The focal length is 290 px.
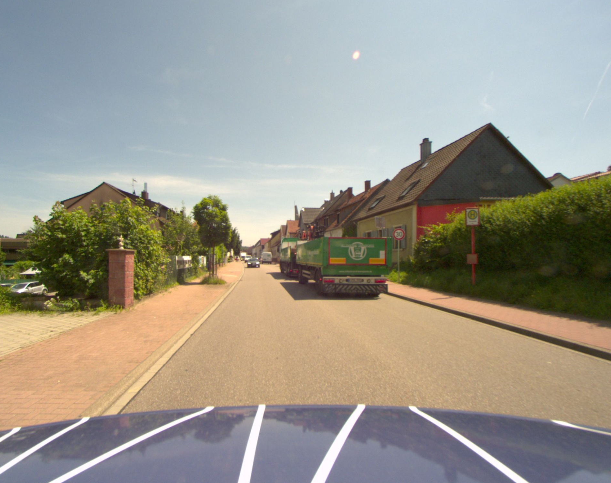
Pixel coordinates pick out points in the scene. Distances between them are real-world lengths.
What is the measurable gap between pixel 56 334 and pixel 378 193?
1199 inches

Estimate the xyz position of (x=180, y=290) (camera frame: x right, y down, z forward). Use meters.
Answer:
(-6.14, 2.37, 13.40)

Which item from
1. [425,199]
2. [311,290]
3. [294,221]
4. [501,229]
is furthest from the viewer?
[294,221]

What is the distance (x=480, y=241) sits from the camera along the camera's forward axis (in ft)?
38.2

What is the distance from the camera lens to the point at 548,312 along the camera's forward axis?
8.08 meters

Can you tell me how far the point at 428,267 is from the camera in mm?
15607

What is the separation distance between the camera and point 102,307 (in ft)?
27.0

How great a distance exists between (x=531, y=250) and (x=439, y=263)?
4.51 meters

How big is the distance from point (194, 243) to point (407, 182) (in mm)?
17000

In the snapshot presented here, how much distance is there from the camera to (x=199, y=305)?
9.64 m

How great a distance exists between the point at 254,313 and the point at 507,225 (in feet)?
27.9

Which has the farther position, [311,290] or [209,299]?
[311,290]

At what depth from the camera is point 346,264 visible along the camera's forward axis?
9956 mm

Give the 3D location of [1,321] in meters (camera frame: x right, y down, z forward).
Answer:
(-8.12, 2.11, 6.57)

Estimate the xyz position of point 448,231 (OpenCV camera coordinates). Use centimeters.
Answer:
(618, -40, 1434)

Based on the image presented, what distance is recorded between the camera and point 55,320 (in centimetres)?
666

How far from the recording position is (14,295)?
811cm

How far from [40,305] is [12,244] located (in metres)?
71.5

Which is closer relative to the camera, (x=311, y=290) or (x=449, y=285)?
(x=449, y=285)

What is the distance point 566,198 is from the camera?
8.98 m

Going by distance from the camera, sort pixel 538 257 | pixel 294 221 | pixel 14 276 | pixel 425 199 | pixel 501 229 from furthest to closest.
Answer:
pixel 294 221 > pixel 14 276 > pixel 425 199 > pixel 501 229 > pixel 538 257

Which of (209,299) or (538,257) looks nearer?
(538,257)

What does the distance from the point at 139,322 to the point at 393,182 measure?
25.9 meters
